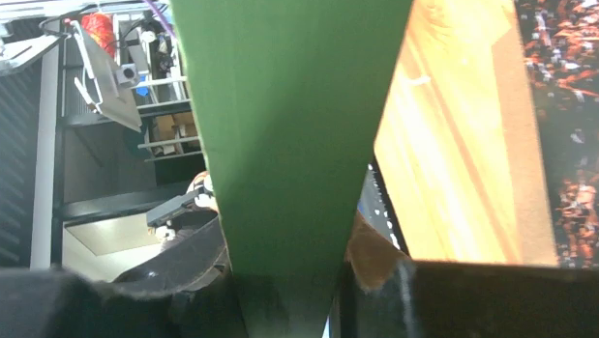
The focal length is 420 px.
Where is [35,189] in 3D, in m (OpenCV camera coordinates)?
(-2.581, 0.201, 4.089)

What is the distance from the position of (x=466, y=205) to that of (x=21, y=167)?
4593mm

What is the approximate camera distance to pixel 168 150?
5157mm

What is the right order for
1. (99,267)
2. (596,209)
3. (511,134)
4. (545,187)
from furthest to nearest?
(99,267), (511,134), (545,187), (596,209)

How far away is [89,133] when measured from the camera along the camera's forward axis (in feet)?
14.558

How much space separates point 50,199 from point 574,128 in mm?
4642

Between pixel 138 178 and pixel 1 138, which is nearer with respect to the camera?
pixel 1 138

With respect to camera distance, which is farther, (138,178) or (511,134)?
(138,178)

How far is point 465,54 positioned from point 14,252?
438.2cm

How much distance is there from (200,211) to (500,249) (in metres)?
0.880

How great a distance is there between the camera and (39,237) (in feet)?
12.906

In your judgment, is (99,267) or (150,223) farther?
(99,267)

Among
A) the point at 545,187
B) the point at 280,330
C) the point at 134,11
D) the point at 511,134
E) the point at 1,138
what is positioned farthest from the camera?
the point at 1,138

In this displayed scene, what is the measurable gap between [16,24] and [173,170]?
171.42 inches

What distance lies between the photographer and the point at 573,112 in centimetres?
14.4

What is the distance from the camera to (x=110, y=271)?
4.101 m

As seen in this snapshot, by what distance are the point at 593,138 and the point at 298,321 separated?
0.114 meters

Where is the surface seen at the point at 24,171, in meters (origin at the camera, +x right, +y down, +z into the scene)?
(-2.620, 0.021, 3.982)

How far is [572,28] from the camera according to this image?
142mm

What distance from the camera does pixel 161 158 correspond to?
5110 millimetres

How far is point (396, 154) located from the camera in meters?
0.328

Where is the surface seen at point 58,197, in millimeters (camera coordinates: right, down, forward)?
(-2356, 277, 4097)

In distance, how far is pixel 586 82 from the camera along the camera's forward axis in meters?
0.137
